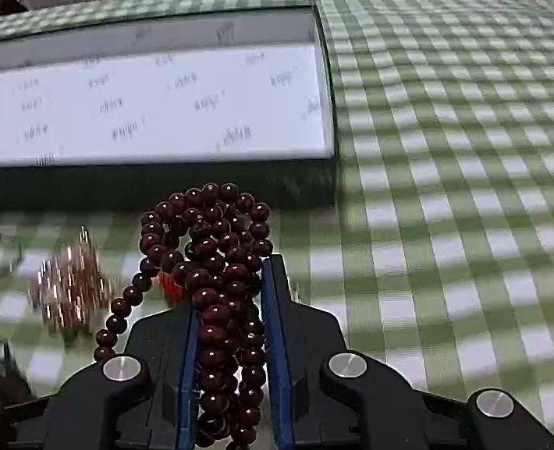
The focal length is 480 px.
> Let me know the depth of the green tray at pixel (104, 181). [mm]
The depth is 229 mm.
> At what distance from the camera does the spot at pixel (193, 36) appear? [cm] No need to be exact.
Somewhere near 38 cm.
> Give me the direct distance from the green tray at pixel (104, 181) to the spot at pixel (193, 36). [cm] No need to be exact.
21 cm
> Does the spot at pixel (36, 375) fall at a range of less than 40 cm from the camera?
yes
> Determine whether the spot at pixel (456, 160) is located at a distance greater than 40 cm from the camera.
no
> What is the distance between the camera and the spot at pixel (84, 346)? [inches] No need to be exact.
7 in or so.
